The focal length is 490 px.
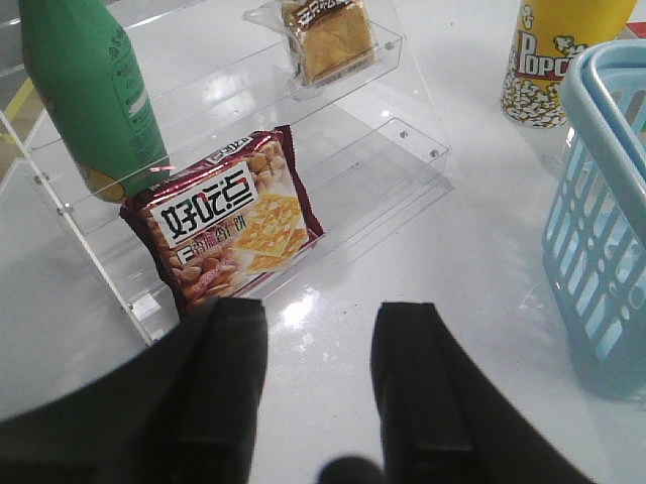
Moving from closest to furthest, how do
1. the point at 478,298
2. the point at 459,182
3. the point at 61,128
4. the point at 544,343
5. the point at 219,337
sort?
the point at 219,337 → the point at 61,128 → the point at 544,343 → the point at 478,298 → the point at 459,182

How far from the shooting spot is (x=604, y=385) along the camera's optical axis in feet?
1.215

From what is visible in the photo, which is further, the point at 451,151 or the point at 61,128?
the point at 451,151

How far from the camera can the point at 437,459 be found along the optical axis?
70 millimetres

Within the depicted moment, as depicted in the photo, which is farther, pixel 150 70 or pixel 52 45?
pixel 150 70

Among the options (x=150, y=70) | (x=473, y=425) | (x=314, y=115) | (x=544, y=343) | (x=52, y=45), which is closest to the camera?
(x=473, y=425)

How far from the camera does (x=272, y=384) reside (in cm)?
38.9

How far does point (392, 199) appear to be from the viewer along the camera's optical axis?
519 mm

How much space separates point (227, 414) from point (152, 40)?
0.788 meters

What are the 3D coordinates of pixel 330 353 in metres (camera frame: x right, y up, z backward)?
(0.005, -0.109, -0.404)

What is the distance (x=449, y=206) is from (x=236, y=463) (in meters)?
0.464

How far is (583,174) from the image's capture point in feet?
1.178

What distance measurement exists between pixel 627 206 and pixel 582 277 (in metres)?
0.123

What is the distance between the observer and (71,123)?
1.072 ft

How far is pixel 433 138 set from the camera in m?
0.585

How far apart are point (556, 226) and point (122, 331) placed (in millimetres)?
379

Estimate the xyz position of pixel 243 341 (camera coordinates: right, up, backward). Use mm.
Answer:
(-16, -24, -98)

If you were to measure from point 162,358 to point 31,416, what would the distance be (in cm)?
2.2

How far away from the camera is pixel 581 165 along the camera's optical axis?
363 mm

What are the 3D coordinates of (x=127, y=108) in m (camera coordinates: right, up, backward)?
(-0.131, 0.075, -0.334)

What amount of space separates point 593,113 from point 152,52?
0.625m

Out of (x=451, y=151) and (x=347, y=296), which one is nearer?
(x=347, y=296)

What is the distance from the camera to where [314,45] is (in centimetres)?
44.4
